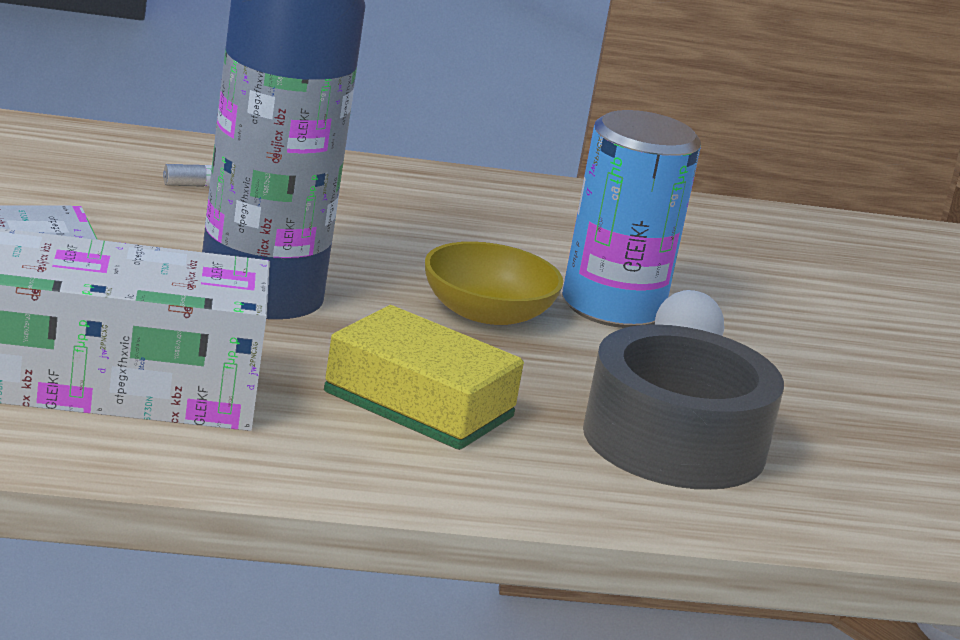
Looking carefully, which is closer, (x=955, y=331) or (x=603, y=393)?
(x=603, y=393)

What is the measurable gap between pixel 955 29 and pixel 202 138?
3.690ft

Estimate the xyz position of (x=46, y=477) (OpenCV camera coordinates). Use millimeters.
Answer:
(-215, 78, 1084)

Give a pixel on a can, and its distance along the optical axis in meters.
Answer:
(630, 217), 1.322 meters

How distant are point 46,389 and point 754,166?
4.634ft

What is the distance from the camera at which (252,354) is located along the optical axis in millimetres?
1141

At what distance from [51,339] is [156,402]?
0.210ft

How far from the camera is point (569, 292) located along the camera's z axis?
136.4 cm

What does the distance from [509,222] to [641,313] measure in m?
0.167

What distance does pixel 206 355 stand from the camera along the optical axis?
113.9cm

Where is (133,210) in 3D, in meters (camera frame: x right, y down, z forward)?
(-0.222, -0.070, 1.402)

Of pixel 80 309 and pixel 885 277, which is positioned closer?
pixel 80 309

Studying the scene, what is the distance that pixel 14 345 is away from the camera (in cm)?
113.0

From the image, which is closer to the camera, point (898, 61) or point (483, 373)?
point (483, 373)

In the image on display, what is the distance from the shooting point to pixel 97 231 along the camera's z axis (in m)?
1.363

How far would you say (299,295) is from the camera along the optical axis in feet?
4.231

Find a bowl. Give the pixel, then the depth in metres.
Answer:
[492, 281], 1.371 metres

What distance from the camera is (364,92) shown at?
13.874ft

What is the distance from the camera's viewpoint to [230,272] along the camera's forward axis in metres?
1.171
